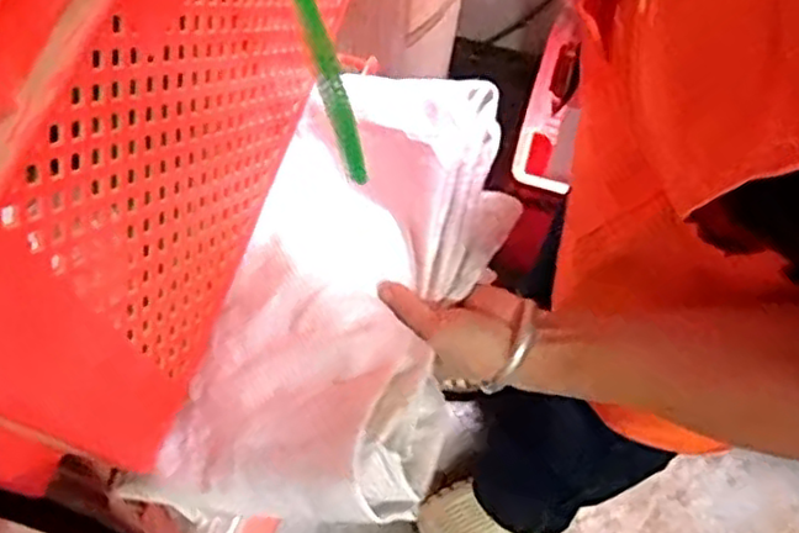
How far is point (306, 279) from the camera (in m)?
0.500
